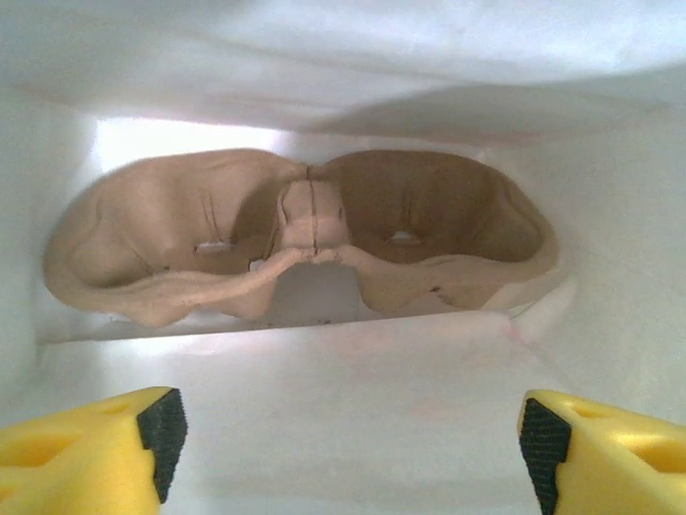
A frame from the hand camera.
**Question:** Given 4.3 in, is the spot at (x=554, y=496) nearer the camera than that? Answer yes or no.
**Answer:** Yes.

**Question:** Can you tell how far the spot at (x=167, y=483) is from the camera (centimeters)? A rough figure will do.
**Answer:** Roughly 9 cm from the viewpoint.

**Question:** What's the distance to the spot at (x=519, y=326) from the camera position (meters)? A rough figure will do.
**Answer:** 0.26 m or so.

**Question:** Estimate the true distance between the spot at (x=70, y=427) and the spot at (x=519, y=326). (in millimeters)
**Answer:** Close to 244 mm.

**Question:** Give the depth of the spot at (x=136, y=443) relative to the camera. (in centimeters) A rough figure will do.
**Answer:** 8 cm from the camera.

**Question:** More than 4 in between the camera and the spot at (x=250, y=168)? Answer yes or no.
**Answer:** Yes.

